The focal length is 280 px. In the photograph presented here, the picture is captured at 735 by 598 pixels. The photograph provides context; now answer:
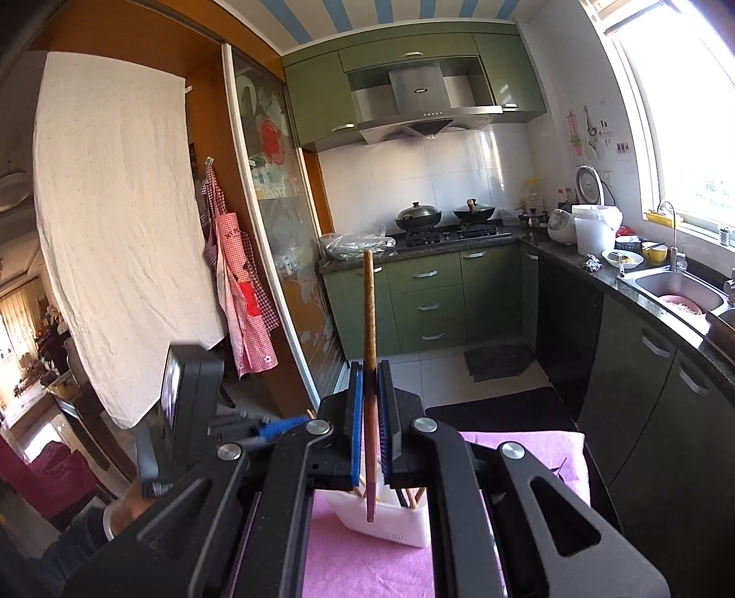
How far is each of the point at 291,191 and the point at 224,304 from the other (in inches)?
31.85

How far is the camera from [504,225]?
6.071 feet

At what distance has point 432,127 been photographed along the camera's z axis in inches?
63.30

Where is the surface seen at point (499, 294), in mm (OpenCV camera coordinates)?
(871, -60, 1693)

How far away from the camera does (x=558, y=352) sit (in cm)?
119.2

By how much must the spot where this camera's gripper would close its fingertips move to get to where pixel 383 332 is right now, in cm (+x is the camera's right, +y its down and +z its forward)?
(12.3, 16.3, 180.0)

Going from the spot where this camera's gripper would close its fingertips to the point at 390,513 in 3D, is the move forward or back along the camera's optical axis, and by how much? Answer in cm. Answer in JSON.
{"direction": "forward", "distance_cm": 11.4}

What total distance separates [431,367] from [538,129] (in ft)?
6.444

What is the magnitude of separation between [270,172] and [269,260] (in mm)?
523

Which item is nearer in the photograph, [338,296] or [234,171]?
[234,171]

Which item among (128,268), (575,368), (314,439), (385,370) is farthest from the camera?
(575,368)

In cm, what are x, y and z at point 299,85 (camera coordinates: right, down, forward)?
(-44.8, -148.9, 147.5)

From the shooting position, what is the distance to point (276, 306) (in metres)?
1.271

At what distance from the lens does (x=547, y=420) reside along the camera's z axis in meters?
1.134

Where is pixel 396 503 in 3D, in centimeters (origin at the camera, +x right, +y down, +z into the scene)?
(3.3, 20.8, 24.2)

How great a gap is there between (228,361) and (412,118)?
2.328 m

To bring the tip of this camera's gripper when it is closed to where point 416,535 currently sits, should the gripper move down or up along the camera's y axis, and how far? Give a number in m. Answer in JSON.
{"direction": "down", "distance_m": 0.252}

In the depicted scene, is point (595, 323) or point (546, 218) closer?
point (595, 323)

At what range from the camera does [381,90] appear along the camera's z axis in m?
1.724

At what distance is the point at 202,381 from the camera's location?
0.155 meters

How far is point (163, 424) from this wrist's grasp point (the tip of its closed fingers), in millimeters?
160

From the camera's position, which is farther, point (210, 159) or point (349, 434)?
point (210, 159)

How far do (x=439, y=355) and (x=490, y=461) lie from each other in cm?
200.0

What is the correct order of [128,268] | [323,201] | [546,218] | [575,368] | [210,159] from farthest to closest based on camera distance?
[323,201]
[546,218]
[210,159]
[575,368]
[128,268]

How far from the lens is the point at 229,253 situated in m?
1.175

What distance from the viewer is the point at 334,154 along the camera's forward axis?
2.002m

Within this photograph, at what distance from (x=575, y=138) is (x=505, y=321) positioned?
136.4 cm
